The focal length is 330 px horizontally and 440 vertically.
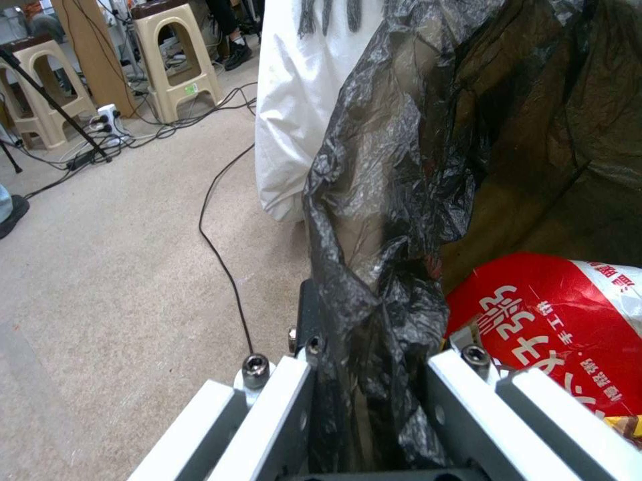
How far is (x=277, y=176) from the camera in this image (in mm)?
705

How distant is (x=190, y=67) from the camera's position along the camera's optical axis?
1.743m

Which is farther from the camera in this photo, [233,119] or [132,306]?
[233,119]

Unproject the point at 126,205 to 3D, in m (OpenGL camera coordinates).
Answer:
(-0.715, 0.099, -1.187)

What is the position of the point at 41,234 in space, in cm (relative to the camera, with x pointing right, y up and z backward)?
(-100.3, 1.8, -115.7)

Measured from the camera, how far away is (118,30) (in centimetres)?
204.7

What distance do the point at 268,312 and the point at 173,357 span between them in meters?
0.213

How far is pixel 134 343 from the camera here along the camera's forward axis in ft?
2.432

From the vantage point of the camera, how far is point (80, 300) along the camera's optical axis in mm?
877

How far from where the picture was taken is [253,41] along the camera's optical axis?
2.410 m

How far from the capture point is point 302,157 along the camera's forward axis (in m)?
0.667

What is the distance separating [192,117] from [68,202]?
0.638 m

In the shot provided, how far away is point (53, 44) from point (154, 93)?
2.561 ft

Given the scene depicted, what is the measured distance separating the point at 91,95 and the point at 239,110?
3.254 feet

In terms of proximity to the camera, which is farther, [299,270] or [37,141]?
[37,141]

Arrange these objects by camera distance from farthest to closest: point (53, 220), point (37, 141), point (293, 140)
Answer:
point (37, 141)
point (53, 220)
point (293, 140)

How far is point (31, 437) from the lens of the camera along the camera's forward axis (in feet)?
2.048
